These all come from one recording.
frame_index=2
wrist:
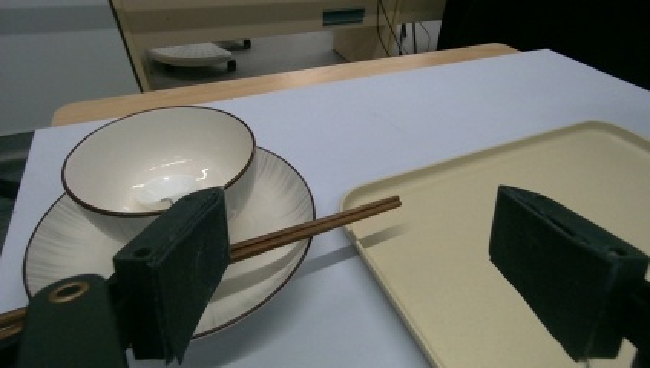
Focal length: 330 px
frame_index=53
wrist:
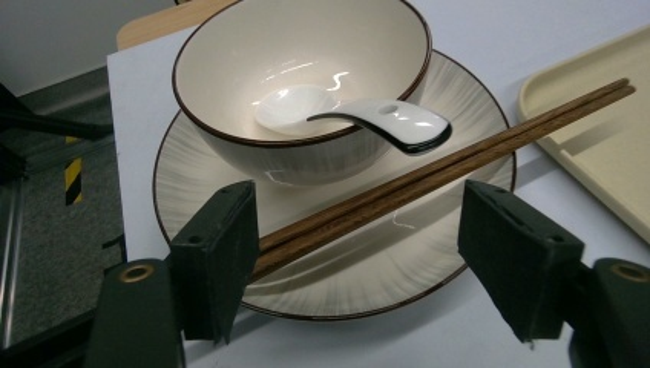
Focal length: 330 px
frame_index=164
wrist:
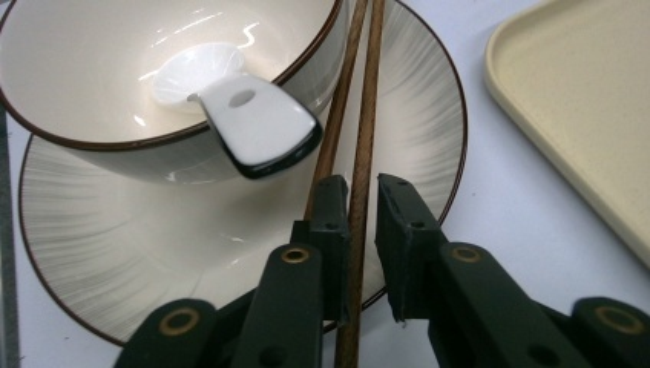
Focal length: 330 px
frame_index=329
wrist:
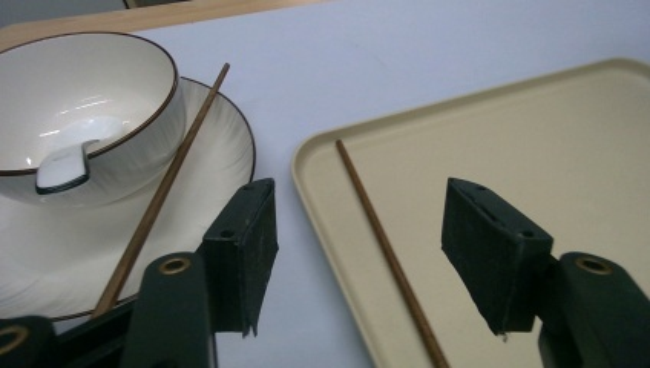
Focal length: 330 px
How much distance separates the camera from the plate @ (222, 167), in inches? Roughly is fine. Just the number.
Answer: 9
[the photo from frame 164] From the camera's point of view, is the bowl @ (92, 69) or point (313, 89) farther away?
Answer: bowl @ (92, 69)
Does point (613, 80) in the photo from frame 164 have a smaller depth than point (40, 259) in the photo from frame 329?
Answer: Yes.
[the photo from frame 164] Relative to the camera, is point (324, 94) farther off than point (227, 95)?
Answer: Yes.
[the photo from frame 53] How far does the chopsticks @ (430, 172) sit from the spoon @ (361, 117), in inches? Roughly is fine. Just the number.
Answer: 2
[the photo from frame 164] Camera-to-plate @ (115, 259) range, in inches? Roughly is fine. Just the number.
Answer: 5
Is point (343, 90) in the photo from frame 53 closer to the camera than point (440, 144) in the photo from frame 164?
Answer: No.
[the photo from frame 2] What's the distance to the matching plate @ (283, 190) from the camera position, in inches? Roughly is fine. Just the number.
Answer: 11
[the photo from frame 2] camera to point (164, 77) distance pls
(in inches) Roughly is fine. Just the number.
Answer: 65
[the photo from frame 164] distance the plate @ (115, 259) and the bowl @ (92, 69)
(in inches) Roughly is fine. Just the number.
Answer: 3
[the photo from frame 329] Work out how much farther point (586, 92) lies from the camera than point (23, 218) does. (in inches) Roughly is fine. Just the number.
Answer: 4
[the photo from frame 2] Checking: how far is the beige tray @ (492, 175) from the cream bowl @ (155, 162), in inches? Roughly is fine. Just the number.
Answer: 12
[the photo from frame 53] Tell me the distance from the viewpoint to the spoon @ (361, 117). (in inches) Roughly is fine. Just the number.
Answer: 4
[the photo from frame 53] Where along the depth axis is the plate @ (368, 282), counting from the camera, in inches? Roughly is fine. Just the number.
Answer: 6
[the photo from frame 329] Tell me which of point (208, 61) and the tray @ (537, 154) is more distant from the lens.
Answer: point (208, 61)
